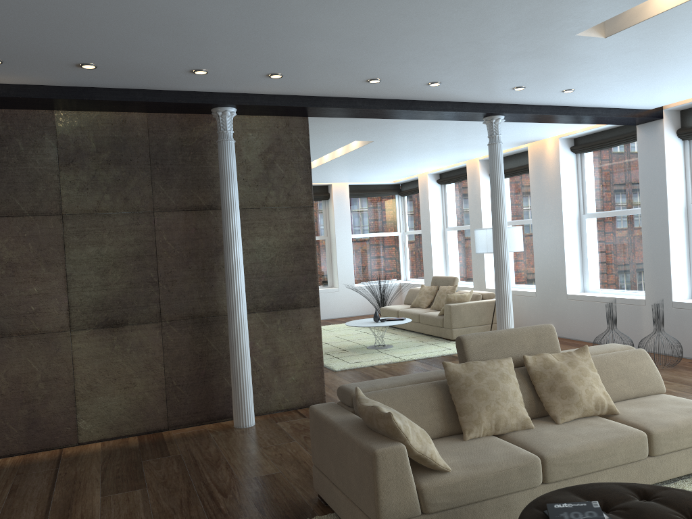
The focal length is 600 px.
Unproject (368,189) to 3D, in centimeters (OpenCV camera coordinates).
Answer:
(53, -163, 1396)

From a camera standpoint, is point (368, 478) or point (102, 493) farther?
point (102, 493)

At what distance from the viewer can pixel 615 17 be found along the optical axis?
170 inches

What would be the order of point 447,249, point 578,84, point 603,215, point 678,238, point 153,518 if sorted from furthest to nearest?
point 447,249
point 603,215
point 678,238
point 578,84
point 153,518

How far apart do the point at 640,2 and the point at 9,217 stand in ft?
16.4

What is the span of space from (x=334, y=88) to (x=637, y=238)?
5058 mm

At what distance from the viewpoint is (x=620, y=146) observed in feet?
27.3

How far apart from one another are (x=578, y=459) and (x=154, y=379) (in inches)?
145

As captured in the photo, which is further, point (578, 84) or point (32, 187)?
point (578, 84)

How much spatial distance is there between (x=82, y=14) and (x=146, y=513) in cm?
301

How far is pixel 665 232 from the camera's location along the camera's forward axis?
732cm

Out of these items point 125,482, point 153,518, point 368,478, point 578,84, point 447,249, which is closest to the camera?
point 368,478

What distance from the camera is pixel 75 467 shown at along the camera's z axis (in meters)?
4.64

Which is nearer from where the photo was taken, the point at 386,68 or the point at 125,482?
the point at 125,482

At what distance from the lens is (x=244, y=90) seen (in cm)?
522

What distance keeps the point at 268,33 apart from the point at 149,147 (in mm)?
2044

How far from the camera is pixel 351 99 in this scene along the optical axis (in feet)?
18.7

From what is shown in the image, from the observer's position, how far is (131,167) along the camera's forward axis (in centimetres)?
537

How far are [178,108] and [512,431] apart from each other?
12.6 ft

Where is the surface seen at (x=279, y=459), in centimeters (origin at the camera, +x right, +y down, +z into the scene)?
(-51, 152, 456)

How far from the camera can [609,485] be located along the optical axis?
9.42 ft

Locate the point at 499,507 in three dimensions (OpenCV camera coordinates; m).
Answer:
(0.81, 1.31, 3.16)

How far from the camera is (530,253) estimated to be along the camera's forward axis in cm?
1017
